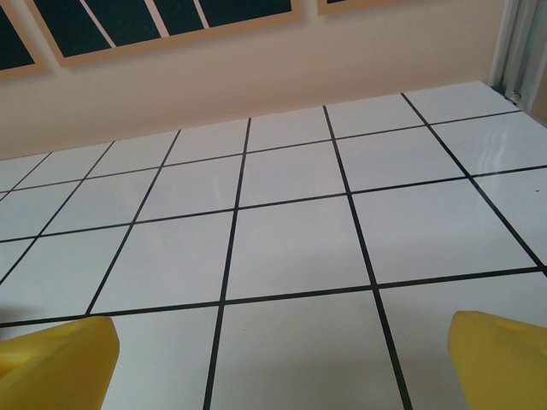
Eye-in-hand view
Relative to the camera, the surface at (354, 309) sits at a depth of 20 centimeters.
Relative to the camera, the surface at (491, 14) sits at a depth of 40 centimeters.
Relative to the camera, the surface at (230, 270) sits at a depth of 25 centimeters.
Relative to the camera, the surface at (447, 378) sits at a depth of 16 centimeters.
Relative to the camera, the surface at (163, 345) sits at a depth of 21 centimeters.
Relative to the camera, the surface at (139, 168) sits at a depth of 40 centimeters.
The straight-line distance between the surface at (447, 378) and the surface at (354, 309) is 6 centimeters.
